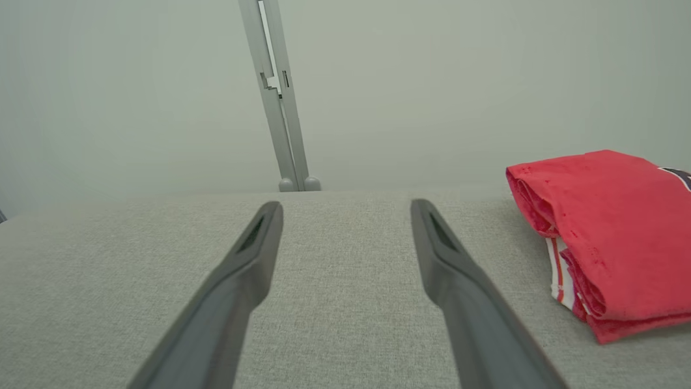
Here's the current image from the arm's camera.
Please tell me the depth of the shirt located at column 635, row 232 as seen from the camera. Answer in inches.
around 9.6 in

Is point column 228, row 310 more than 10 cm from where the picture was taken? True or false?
false

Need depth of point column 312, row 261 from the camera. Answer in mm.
around 324 mm

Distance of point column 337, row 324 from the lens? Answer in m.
around 0.257 m

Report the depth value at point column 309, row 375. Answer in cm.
around 22.4 cm

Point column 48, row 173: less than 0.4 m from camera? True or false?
false

